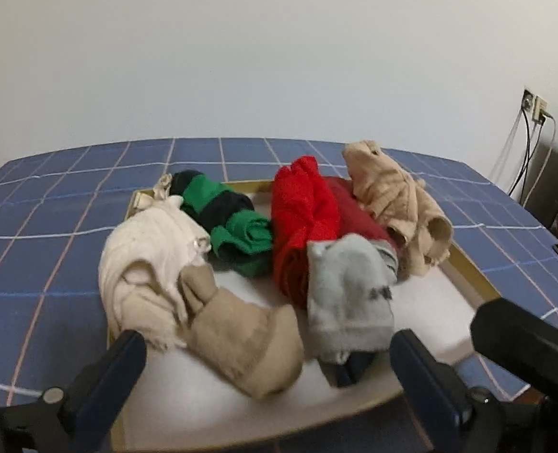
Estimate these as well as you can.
Q1. What depth would a depth sensor at the camera report for the surface at 223,298 (mm)? Just the number.
A1. 146

Q2. The surface at 153,78 vs the surface at 481,243: is the first one nearer the camera? (yes/no)
A2. no

Q3. Distance from camera: which is greater, the surface at 217,152 or the surface at 181,173?
A3. surface at 217,152

Q4. depth from camera for the surface at 367,73
Give it in mm. Just the number.
A4. 537

Q5. depth from camera for the surface at 243,71
Give it in mm. Just the number.
A5. 495

Q6. What is the distance between the surface at 181,173 and the surface at 367,73, measured point to point (mm)? Just the number.
A6. 474

Q7. What is the Euclidean distance between the surface at 223,298 and the surface at 217,152 (mm)? Just the number.
A7. 383

